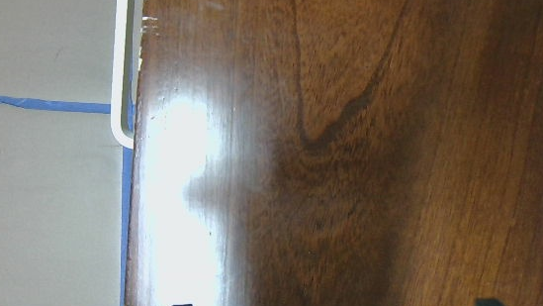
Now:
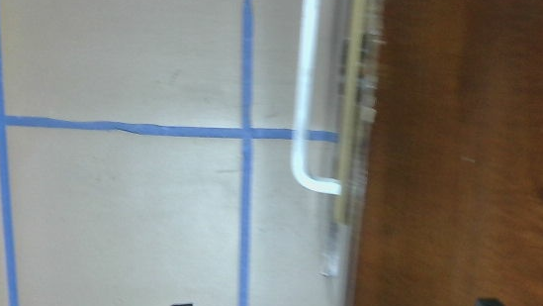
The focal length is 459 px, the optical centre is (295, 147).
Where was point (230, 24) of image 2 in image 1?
[110, 5]
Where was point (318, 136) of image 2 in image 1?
hidden
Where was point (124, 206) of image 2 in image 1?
[11, 177]
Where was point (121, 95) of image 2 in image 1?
[8, 71]
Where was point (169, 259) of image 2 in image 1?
[53, 231]
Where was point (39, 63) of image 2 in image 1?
out of view
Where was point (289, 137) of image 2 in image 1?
hidden
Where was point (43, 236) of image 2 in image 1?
out of view
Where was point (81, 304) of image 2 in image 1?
out of view
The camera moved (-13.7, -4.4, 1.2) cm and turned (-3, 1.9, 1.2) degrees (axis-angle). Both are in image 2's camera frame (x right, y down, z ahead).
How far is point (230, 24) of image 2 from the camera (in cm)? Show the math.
Match in image 1: (110, 5)
Lens distortion: small
With the camera's turn undone = (110, 5) rotated by (3, -1.9, -1.2) degrees = (85, -20)
Shift in x = 85 - 230 = -145 px
Pixels from centre = 85 - 295 = -210 px
Depth = (focal length × move right - pixels from centre × move ahead) / shift = (459 × (-13.7) - (-210) × 1.2) / (-145) = (-6288.3 - (-252)) / (-145) = -6036.3 / (-145) = 41.6 cm
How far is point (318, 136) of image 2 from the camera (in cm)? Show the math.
Match in image 1: hidden, so can't triangulate
Depth by eye ≈ 43.2 cm
